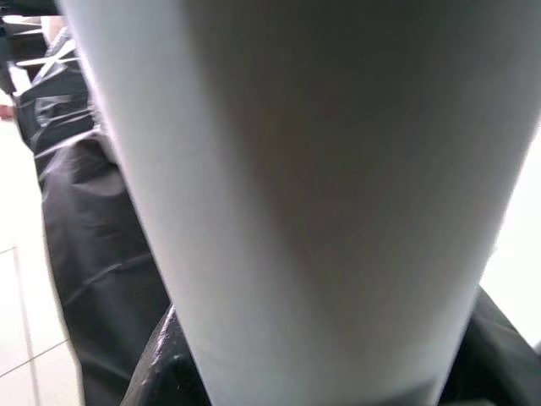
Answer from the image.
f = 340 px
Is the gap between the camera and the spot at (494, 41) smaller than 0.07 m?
Yes.

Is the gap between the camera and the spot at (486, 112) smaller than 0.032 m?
No.

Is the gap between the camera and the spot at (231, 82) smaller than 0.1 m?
Yes.

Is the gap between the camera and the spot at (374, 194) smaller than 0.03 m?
No.

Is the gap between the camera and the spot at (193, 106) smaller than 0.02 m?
No.

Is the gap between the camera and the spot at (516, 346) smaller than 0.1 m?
Yes.

